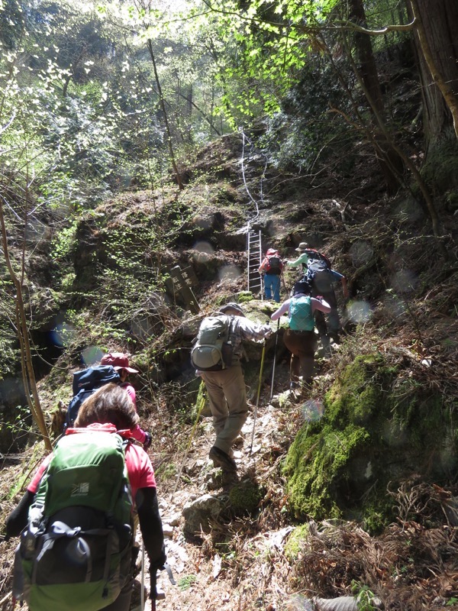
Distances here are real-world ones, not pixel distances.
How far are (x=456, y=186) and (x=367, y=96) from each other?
2347 mm

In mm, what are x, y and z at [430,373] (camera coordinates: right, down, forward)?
(1813, 609, 3344)

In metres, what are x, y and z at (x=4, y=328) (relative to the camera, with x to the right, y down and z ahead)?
(-6.61, 0.68, 10.91)

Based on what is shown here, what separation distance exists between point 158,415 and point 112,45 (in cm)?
3296

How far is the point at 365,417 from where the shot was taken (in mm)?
3527

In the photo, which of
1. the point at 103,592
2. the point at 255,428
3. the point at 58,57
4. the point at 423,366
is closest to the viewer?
the point at 103,592

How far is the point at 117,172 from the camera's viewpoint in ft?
57.8

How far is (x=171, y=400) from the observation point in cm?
852

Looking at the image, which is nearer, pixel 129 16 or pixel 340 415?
pixel 340 415

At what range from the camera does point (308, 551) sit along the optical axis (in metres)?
3.00

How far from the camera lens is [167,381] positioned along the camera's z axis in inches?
359

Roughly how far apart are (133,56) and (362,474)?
2989 cm

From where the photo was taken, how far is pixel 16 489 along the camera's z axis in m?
7.39

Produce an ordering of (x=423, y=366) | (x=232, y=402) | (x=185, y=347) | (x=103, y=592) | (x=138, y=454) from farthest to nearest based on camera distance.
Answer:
(x=185, y=347) > (x=232, y=402) > (x=423, y=366) > (x=138, y=454) > (x=103, y=592)

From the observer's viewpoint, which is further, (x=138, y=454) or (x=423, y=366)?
(x=423, y=366)

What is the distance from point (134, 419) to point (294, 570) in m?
1.93

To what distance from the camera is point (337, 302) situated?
813 cm

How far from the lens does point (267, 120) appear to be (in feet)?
52.5

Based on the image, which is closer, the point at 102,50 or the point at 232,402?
the point at 232,402

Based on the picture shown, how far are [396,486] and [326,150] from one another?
10438mm

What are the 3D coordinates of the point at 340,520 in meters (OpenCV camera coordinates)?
(0.96, 1.86, 3.20)

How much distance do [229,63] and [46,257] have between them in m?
11.2

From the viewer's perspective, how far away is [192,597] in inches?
143
